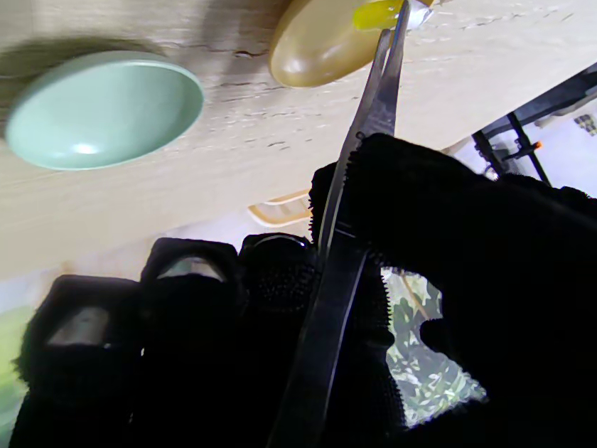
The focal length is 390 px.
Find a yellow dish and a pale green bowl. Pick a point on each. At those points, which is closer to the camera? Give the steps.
Yellow dish: at (320, 48), depth: about 23.2 cm
Pale green bowl: at (114, 102), depth: about 21.1 cm
Comparison: 21.1 < 23.2
Closer: pale green bowl
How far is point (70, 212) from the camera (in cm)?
34.6
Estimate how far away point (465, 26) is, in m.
0.306
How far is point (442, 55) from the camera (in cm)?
34.1
